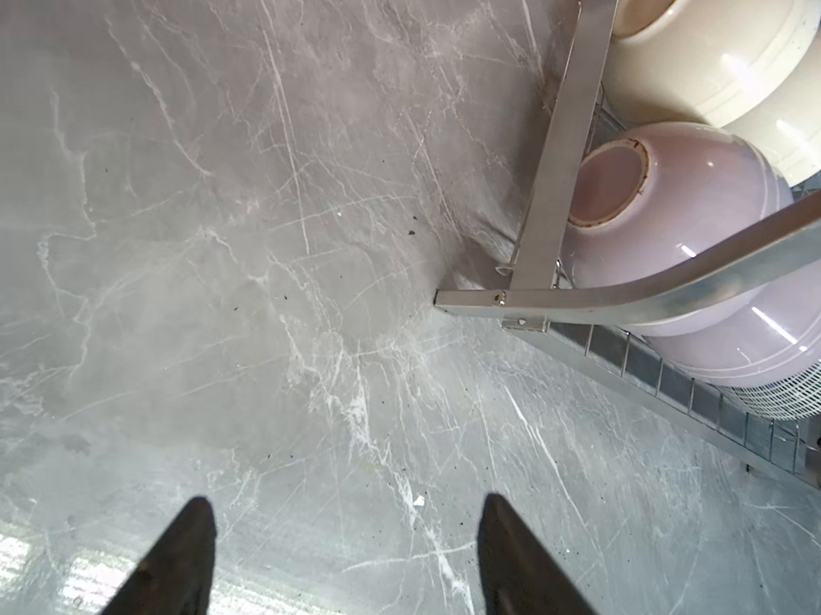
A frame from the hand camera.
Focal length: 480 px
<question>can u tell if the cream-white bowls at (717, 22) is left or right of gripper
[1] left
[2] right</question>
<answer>2</answer>
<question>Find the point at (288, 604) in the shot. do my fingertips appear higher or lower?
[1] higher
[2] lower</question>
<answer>1</answer>
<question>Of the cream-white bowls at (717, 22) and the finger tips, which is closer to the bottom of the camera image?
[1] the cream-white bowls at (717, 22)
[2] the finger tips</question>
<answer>2</answer>
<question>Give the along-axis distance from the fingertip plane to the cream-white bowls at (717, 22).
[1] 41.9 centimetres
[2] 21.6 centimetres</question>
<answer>2</answer>
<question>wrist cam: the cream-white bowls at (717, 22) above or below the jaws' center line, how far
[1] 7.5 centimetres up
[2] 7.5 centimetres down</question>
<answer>1</answer>
